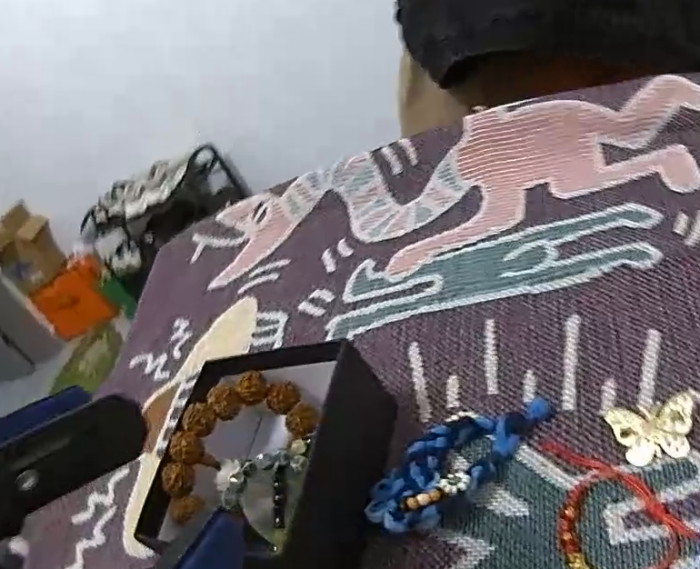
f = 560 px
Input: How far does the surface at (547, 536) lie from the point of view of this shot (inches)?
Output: 8.2in
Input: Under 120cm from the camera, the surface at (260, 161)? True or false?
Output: false
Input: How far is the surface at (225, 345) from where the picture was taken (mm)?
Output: 437mm
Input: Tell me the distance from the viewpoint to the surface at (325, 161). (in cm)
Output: 193.3cm
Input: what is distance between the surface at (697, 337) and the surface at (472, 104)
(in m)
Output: 0.438m
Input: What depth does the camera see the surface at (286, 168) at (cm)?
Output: 197.7cm
